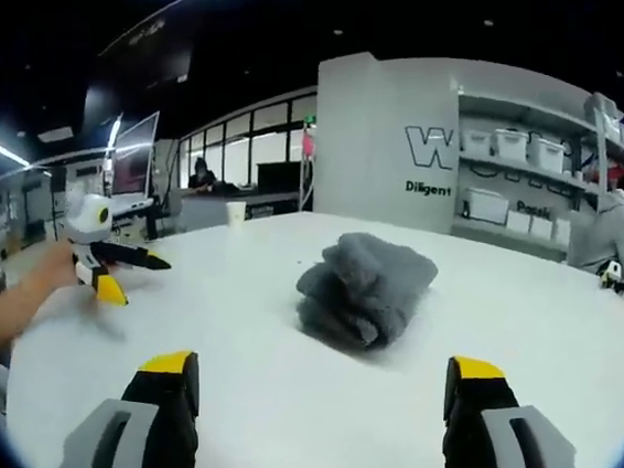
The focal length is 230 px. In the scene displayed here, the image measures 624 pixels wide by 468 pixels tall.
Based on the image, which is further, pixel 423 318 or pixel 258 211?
pixel 258 211

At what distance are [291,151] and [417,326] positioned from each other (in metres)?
3.977

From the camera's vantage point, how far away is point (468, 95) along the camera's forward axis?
1.355 metres

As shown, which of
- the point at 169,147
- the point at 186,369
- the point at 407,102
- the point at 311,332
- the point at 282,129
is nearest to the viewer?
the point at 186,369

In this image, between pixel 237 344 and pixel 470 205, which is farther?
pixel 470 205

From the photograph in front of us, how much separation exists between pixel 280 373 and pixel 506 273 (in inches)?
22.67

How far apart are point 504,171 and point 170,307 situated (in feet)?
8.892

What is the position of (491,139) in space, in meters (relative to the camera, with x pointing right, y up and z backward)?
(1.520, 0.852, -1.446)

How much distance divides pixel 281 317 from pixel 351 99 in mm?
2845

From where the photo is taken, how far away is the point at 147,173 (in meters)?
0.484

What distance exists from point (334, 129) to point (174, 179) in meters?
5.332

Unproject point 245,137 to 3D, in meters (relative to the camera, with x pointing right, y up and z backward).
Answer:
(-1.393, 2.046, -4.481)

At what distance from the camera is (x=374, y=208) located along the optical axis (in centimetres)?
263.7

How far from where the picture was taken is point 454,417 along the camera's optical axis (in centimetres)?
5.5

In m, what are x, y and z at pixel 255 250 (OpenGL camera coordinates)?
(-0.137, -0.038, -0.554)

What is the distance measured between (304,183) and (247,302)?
2582 mm

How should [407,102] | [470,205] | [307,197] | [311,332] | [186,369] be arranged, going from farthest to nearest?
[307,197], [407,102], [470,205], [311,332], [186,369]

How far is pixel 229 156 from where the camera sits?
191.44 inches

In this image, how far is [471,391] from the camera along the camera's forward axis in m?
0.059

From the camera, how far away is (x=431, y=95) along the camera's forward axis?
79.51 inches

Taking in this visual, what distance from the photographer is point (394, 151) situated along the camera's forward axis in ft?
7.890

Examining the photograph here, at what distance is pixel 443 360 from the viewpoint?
0.638 ft

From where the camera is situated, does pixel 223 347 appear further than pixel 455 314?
No
